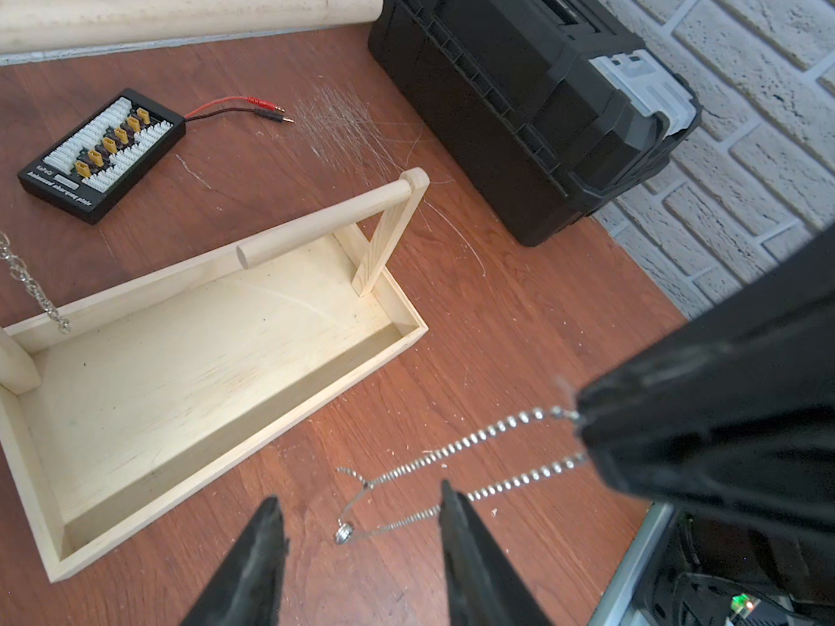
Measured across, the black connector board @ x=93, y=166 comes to 8 cm.
